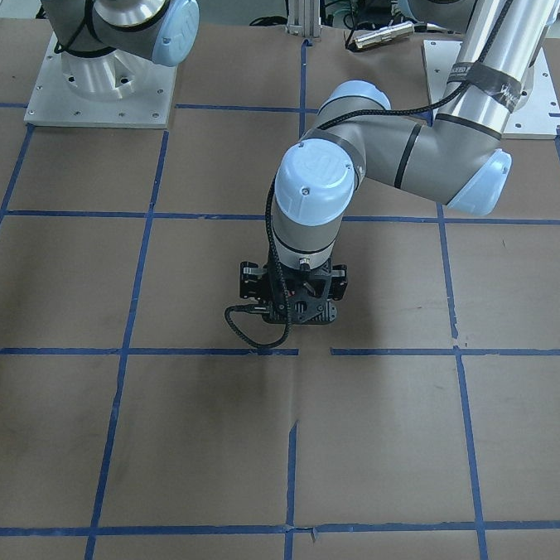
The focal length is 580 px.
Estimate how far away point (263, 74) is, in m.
1.138
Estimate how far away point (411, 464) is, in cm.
77.8
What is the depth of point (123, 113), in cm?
105.3
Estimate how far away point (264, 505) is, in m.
0.746
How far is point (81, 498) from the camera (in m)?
0.742
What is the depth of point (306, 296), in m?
0.672
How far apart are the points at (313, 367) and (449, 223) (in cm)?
34.6
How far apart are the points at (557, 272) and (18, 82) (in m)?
1.043
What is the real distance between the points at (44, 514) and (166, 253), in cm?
39.8
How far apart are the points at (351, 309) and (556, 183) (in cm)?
45.2
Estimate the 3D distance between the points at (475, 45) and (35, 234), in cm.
74.1
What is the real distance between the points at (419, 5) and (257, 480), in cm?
78.7
